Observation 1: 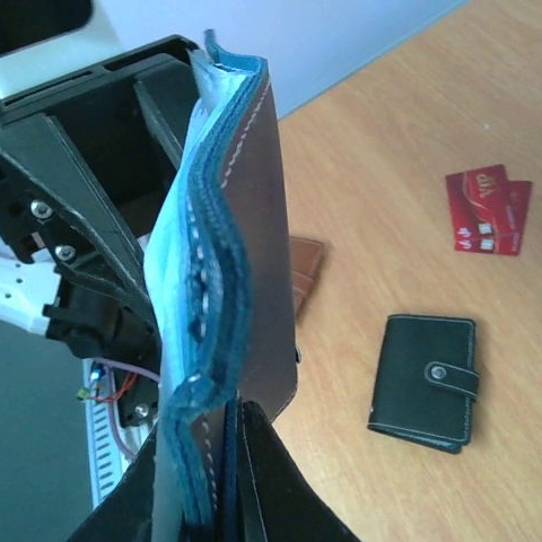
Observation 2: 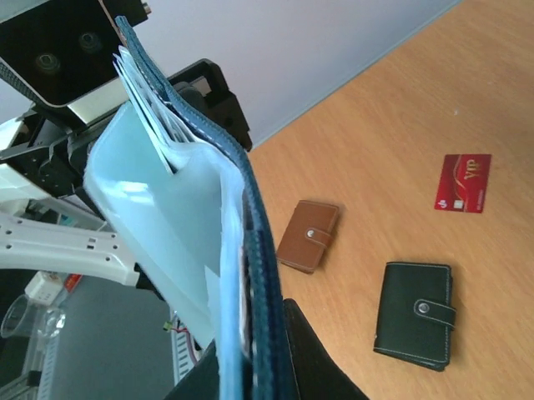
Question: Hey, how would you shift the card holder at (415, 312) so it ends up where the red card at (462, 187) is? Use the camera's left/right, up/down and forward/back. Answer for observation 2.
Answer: right: 87 millimetres / up: 138 millimetres / forward: 59 millimetres

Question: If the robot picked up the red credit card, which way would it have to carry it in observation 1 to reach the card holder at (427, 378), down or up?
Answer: down

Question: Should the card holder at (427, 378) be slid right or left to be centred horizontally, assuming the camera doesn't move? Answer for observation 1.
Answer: left

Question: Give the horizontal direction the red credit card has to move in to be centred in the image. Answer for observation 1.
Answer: left

